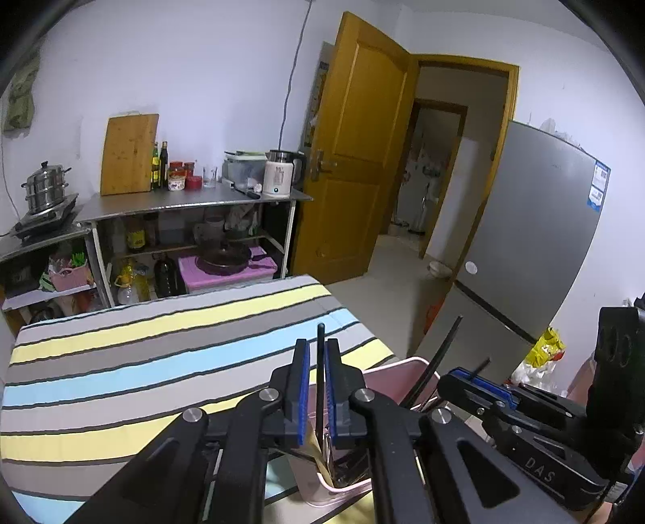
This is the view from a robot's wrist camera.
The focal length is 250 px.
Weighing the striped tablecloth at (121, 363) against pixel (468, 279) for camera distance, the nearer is the striped tablecloth at (121, 363).
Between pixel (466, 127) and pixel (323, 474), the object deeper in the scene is pixel (466, 127).
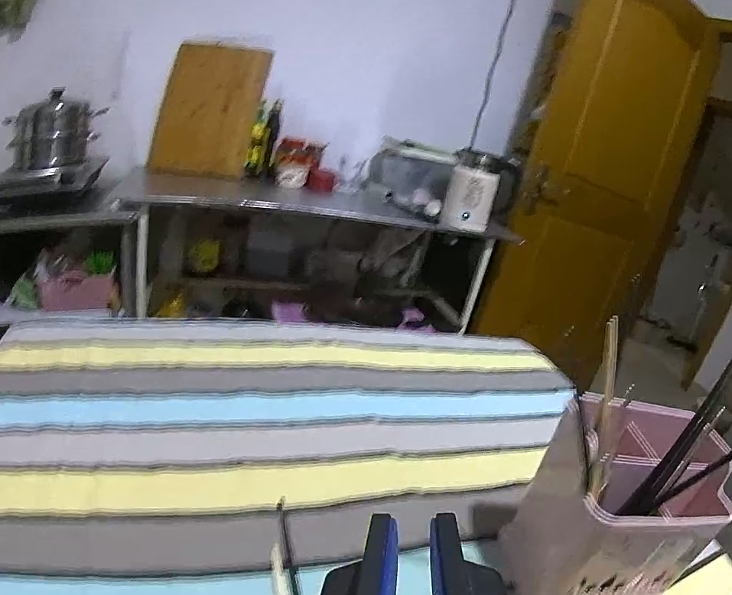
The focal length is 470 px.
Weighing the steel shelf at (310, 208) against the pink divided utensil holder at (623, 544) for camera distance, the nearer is the pink divided utensil holder.
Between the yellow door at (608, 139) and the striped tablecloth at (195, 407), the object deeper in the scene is the yellow door.
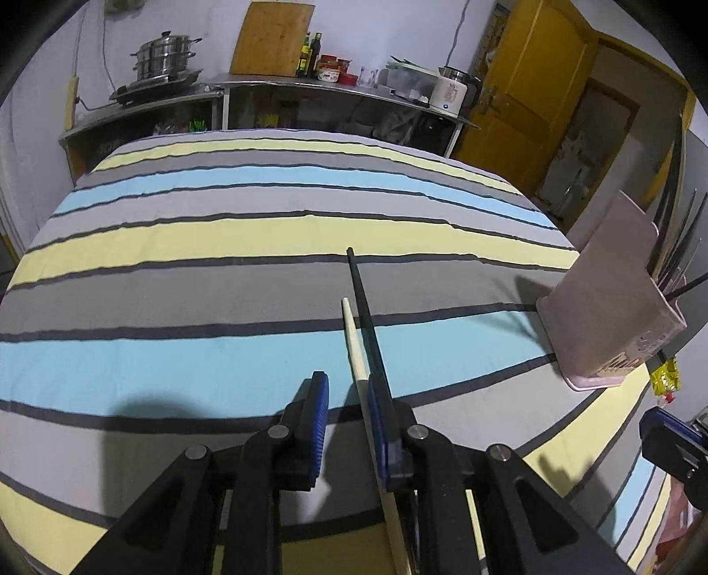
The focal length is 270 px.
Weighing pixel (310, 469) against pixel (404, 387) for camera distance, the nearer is pixel (310, 469).
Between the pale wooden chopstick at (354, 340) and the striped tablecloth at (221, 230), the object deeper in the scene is the striped tablecloth.
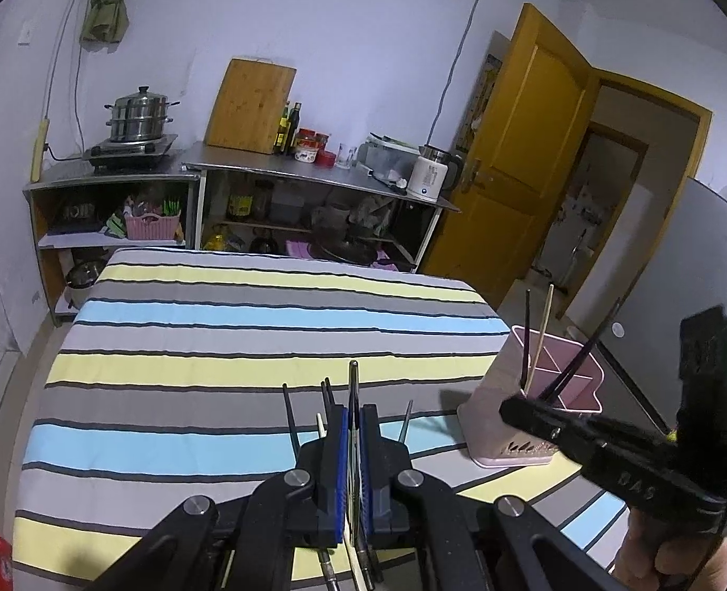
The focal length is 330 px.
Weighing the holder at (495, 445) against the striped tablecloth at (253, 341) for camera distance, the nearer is the holder.
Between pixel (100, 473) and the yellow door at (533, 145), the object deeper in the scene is the yellow door at (533, 145).
